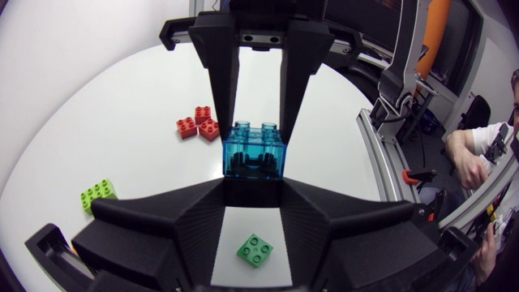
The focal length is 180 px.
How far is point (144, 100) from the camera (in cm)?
39.7
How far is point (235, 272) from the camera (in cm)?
17.4
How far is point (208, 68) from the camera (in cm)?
10.2
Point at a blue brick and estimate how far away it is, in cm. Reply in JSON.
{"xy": [255, 152], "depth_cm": 9.5}
